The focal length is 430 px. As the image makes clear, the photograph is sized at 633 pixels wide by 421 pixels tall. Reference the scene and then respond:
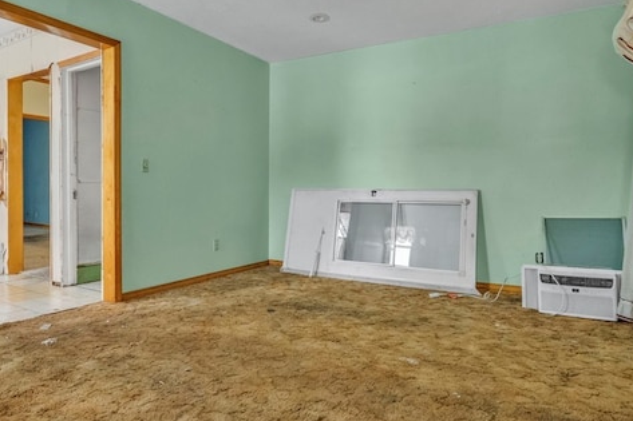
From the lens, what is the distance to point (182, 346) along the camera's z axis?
2410mm

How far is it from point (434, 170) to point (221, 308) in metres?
2.45

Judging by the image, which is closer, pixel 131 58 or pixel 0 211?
pixel 131 58

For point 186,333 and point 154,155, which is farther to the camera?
point 154,155

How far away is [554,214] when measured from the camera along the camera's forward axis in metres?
3.82

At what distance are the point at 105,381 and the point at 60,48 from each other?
3508 millimetres

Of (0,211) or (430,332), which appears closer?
(430,332)

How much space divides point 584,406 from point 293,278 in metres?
2.98

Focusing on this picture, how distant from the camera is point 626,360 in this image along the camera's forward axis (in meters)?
2.34

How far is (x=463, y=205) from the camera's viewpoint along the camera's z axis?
406 centimetres

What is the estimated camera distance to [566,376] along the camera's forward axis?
2120mm

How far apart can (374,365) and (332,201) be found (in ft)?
8.84

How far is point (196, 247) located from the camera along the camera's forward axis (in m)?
4.17

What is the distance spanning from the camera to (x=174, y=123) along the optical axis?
3924 millimetres

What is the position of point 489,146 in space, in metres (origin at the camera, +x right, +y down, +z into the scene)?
(1.60, -0.59, 4.09)

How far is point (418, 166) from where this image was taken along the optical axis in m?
4.37

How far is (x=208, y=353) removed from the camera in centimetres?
231

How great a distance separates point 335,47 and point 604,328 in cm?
354

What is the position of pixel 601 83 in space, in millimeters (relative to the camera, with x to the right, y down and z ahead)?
(2334, -1038, 3652)

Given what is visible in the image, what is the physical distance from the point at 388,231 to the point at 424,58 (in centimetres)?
177

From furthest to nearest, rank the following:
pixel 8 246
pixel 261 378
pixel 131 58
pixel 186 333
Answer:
pixel 8 246
pixel 131 58
pixel 186 333
pixel 261 378

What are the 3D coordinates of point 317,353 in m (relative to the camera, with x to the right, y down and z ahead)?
(0.00, 0.80, 2.34)

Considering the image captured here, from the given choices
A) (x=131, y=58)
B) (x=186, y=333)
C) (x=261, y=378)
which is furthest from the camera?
(x=131, y=58)
